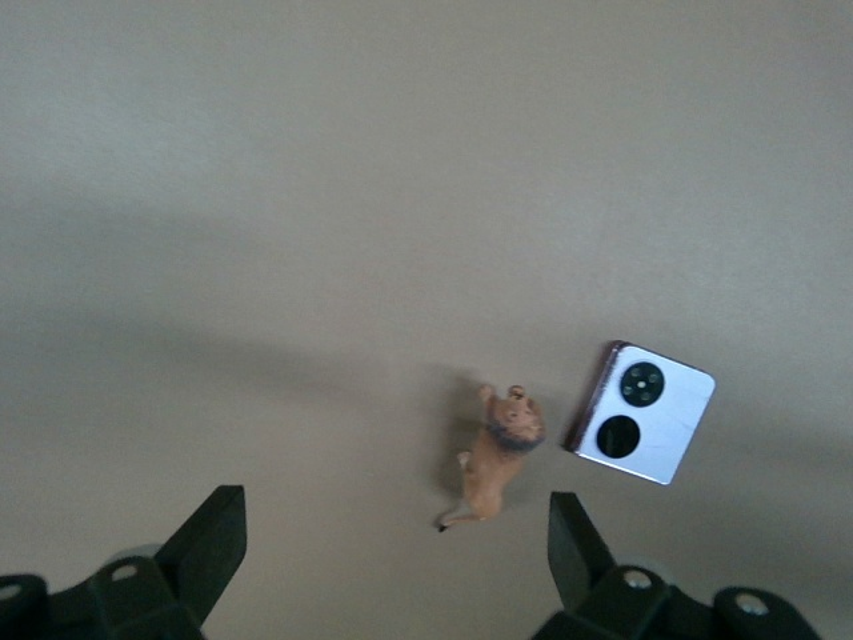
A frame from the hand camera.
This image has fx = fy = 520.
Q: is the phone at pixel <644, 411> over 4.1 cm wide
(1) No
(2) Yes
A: (2) Yes
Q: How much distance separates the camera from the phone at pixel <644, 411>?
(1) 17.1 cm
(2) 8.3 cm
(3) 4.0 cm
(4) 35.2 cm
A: (4) 35.2 cm
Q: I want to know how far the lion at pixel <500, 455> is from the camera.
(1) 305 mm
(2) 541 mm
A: (1) 305 mm
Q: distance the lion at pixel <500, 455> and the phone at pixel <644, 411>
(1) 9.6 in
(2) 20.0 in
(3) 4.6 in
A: (3) 4.6 in
